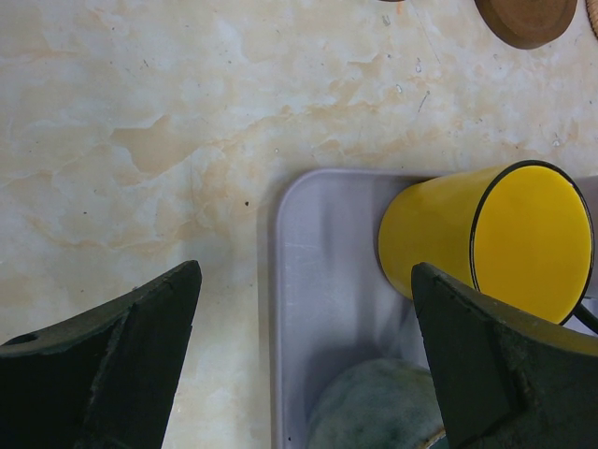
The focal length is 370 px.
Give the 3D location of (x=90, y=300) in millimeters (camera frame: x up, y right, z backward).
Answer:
(-38, -108, -183)

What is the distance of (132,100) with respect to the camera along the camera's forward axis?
0.190m

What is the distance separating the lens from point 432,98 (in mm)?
263

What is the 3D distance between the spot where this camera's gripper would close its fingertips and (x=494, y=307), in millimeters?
73

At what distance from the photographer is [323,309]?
228 millimetres

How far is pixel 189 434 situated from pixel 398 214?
174mm

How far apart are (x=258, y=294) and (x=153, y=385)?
0.110 meters

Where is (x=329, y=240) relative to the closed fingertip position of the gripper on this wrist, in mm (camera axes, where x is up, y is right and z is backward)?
(9, 15, -80)

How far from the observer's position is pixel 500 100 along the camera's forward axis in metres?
0.289

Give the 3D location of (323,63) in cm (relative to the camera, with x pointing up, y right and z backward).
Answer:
(10.3, 1.3, -23.1)

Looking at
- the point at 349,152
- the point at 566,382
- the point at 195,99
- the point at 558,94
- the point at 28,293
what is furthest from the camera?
the point at 558,94

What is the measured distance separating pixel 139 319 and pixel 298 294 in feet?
0.432

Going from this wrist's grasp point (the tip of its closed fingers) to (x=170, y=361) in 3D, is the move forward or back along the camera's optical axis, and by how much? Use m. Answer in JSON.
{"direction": "back", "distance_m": 0.030}

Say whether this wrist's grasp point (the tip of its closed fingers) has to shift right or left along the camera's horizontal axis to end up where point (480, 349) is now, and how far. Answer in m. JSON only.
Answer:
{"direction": "right", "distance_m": 0.043}

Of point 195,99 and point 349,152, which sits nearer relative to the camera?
point 195,99

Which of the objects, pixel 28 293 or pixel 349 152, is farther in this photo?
pixel 349 152

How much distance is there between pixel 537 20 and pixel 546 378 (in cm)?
33.1

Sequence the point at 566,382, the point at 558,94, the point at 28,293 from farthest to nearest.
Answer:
the point at 558,94 → the point at 28,293 → the point at 566,382

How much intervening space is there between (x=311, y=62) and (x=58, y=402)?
216 millimetres

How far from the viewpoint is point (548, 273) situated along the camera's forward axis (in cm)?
20.5

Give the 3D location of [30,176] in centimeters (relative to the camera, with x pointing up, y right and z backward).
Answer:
(2.3, -13.1, -17.3)

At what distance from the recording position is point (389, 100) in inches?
9.83

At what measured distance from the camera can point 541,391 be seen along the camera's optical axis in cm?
6.7

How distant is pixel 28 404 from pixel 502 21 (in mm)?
349

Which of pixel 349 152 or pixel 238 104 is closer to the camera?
pixel 238 104

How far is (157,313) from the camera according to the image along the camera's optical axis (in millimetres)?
109

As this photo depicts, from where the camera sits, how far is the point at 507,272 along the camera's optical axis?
0.746 feet
